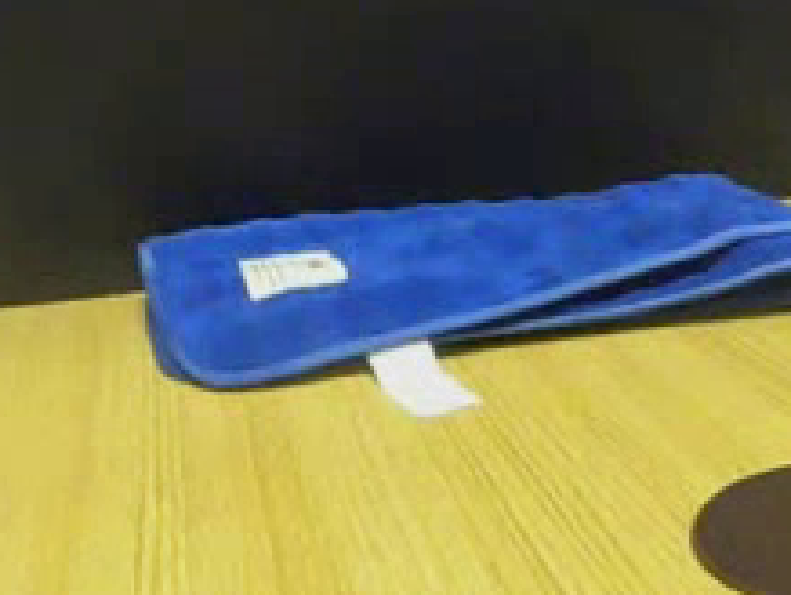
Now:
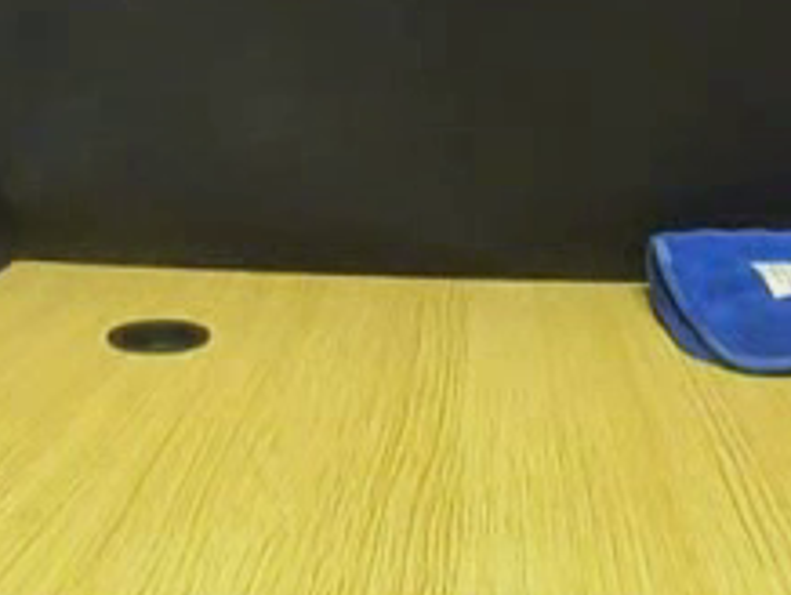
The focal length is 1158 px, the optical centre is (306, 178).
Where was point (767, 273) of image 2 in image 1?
[251, 272]
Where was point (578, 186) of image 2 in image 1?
[58, 201]
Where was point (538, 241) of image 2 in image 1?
[31, 264]
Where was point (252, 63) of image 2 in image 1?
out of view
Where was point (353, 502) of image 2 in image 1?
out of view
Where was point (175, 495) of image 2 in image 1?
out of view
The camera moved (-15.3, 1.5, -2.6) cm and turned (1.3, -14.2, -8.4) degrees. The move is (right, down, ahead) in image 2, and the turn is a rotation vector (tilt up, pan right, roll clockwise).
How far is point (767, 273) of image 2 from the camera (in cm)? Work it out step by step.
Same point in image 1: (251, 272)
Lens distortion: too large to triangulate
Estimated depth ≈ 63.8 cm
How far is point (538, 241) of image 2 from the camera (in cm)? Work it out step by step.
Same point in image 1: (31, 264)
Lens distortion: too large to triangulate
Estimated depth ≈ 71.1 cm
